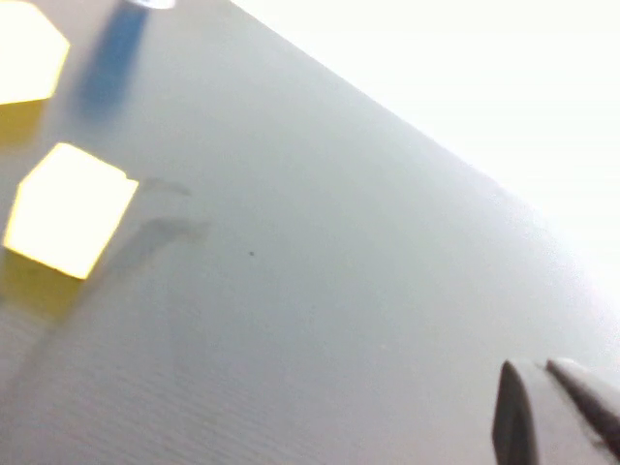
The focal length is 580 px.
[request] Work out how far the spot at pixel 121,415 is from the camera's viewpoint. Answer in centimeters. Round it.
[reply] 22
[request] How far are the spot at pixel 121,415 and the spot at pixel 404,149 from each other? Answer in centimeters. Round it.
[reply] 40
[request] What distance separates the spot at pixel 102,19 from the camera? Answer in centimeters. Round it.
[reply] 44
